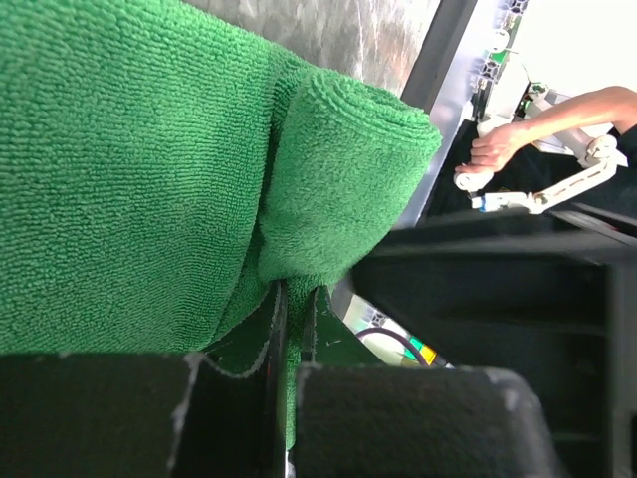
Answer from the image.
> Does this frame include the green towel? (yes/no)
yes
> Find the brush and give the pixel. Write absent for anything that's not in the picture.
absent
